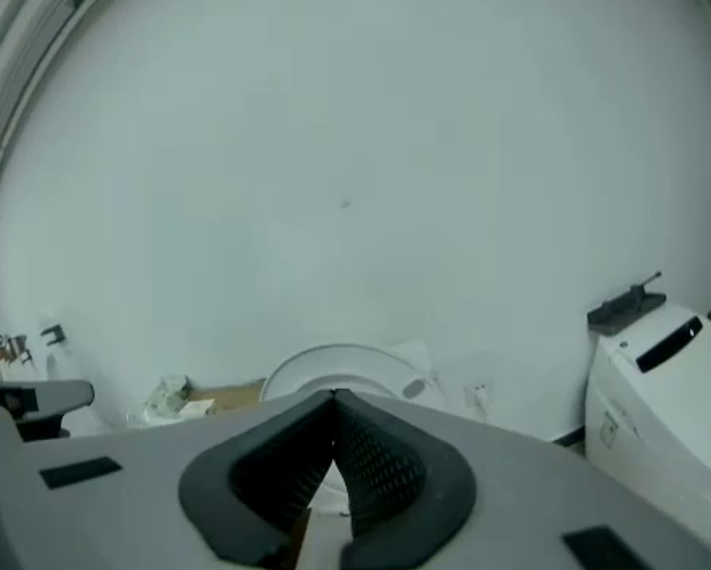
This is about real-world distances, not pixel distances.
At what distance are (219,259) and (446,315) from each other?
0.62 m

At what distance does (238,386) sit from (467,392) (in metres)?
0.69

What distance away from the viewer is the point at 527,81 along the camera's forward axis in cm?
43.4

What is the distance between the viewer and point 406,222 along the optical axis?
0.55 m

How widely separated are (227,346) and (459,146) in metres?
0.83

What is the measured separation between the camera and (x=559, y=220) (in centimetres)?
51.4

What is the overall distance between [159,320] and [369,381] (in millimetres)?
744

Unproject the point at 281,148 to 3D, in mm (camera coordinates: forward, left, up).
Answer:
(524, 177, 335)

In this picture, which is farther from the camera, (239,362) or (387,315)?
(239,362)

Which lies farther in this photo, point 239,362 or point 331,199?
point 239,362

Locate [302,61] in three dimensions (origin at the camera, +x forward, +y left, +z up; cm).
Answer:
(46.4, 12.3, 56.2)

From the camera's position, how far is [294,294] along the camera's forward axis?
1.996 feet

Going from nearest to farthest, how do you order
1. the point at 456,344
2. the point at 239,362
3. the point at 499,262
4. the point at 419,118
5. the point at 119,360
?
the point at 419,118 → the point at 499,262 → the point at 456,344 → the point at 239,362 → the point at 119,360

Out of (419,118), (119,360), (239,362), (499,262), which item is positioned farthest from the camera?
(119,360)

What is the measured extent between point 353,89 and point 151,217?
699 mm

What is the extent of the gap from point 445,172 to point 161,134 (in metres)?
0.82

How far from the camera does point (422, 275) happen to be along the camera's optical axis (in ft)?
1.89

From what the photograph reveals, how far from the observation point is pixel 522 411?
2.131 ft

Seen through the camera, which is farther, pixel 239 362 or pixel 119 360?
pixel 119 360

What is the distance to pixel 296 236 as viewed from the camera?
574mm

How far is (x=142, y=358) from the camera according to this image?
0.73 m

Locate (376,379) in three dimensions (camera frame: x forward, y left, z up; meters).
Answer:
(0.396, -0.036, -0.160)

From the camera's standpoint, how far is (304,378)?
414mm
